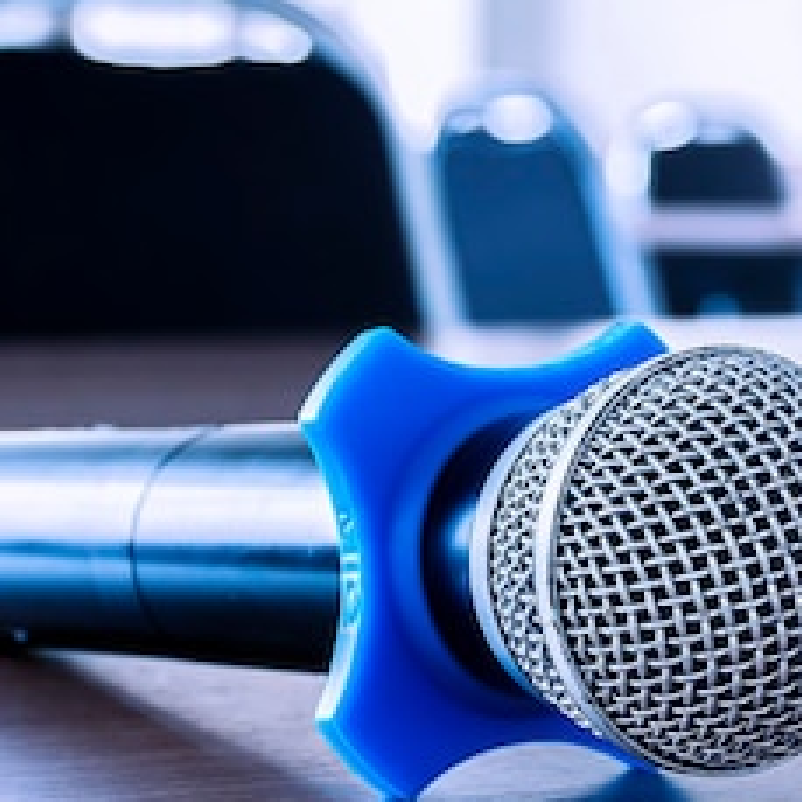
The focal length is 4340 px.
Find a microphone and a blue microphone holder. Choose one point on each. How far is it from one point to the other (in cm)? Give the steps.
Microphone: pixel (464, 551), depth ≈ 54.9 cm
Blue microphone holder: pixel (383, 548), depth ≈ 55.8 cm
Gap across the image ≈ 1.1 cm
Depth gap = 55.8 − 54.9 = 0.9 cm
Straight-line distance = √(gap across the image² + depth gap²) = √(1.1² + 0.9²) = 1.4 cm
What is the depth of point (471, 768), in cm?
58.6
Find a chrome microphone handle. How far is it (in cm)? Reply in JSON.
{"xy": [124, 541], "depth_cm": 62.8}
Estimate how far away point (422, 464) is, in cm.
56.2
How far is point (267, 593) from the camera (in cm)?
59.2
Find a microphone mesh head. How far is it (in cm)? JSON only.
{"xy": [705, 558], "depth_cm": 52.6}
